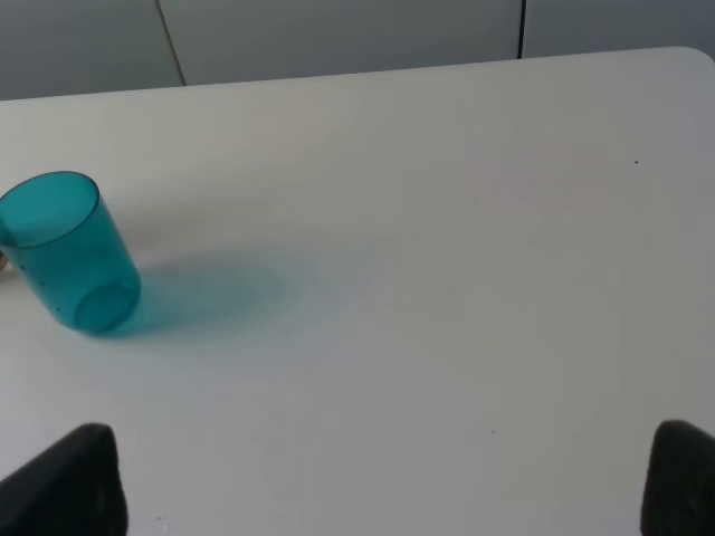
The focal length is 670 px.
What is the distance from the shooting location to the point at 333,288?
1.568 ft

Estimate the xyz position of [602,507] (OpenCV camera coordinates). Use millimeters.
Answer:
(129, 123, 355)

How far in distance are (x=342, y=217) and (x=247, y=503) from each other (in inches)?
9.11

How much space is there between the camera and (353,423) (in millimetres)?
405

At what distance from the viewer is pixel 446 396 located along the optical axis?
0.410 m

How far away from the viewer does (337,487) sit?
37.9cm

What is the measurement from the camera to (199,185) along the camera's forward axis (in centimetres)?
57.3

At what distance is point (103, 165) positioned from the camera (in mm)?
607

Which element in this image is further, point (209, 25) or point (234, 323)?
point (209, 25)

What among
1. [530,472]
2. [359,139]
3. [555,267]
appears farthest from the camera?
[359,139]

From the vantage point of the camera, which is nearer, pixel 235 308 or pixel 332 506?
pixel 332 506

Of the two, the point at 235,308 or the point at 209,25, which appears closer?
the point at 235,308

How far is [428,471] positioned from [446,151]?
0.930 ft

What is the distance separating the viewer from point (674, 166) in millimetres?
518

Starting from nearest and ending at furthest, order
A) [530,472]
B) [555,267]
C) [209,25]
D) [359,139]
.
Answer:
1. [530,472]
2. [555,267]
3. [359,139]
4. [209,25]

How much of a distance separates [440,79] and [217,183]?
9.08 inches

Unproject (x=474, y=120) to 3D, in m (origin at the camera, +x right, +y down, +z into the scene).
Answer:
(0.103, -0.132, 0.585)

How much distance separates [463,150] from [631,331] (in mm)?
211

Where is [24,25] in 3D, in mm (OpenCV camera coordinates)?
(-377, -283, 774)

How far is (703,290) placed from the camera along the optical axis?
43.9 cm

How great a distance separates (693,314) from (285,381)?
0.261 meters

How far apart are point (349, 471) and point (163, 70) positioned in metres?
0.606

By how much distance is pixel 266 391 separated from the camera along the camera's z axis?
1.403ft
